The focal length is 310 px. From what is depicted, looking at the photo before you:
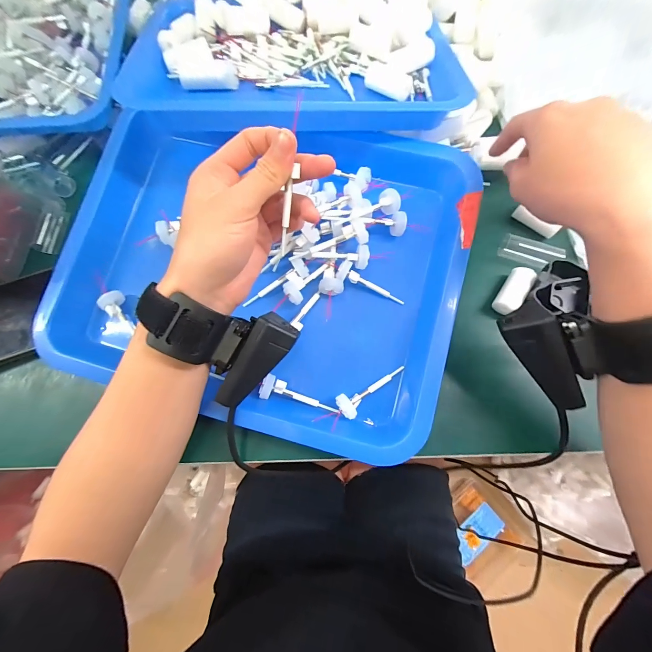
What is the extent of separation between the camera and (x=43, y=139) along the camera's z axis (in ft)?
1.115

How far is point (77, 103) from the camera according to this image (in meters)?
0.312

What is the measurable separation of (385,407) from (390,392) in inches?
0.54

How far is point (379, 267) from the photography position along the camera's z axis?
28.0cm

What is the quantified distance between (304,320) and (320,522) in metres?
0.310

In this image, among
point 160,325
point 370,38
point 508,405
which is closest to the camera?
point 160,325

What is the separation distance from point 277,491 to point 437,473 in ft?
0.784

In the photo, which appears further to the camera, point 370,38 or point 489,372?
point 370,38

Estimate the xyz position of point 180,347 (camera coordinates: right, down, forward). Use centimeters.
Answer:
(-8.6, 1.3, 18.1)

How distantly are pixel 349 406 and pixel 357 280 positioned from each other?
0.346 ft

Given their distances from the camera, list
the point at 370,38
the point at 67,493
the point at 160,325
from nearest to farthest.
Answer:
1. the point at 160,325
2. the point at 67,493
3. the point at 370,38

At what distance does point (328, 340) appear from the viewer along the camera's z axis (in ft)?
0.881

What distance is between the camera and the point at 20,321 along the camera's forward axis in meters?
0.288

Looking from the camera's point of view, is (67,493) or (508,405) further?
(508,405)

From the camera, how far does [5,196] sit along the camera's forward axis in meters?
0.310

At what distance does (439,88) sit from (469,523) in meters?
0.962

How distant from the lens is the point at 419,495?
423 millimetres

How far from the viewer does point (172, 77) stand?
0.278 m

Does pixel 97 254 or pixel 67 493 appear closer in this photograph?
pixel 67 493

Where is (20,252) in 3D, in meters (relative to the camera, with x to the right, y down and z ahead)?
(-0.324, -0.078, 0.325)

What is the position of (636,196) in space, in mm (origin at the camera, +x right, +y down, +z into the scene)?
(146, -61, 144)

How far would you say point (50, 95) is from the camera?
308 millimetres

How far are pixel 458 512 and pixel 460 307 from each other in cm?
80.8
